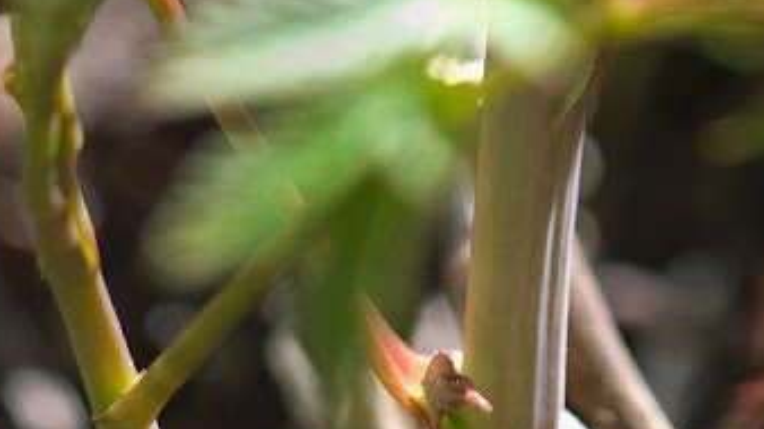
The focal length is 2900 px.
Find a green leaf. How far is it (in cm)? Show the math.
Position in the image: (351, 28)
Endpoints: (157, 62), (554, 7)
Span in the image = √((554 - 157)² + (62 - 7)²) = 401 px
Physical span ≈ 4.0 cm
Distance from the camera = focal length · physical span / span in the image = 2900 · 4.0 / 401 = 28.9 cm
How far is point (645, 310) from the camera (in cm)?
53.3
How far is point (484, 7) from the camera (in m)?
0.29
